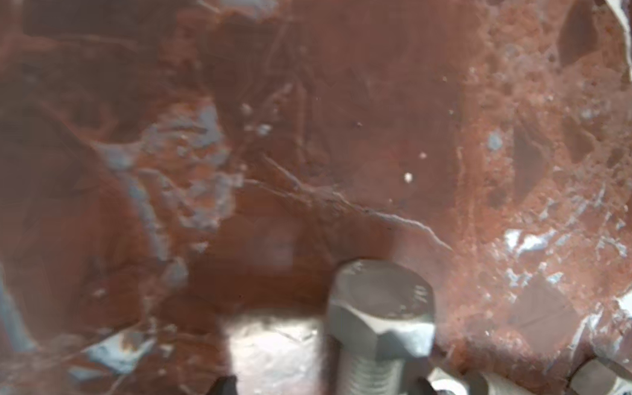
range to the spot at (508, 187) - 115 millimeters
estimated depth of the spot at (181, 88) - 82 millimeters
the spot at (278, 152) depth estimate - 92 millimeters
